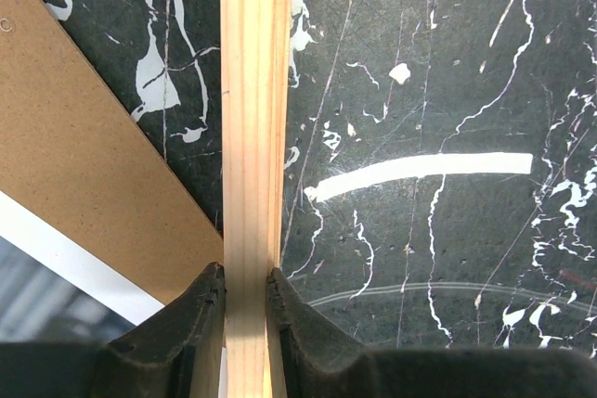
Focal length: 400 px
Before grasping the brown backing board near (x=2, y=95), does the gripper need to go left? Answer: Yes
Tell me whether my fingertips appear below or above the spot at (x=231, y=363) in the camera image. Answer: Above
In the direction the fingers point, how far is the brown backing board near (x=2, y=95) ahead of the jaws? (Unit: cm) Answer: Approximately 3.3cm
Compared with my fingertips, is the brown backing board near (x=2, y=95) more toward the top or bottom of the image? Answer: Top
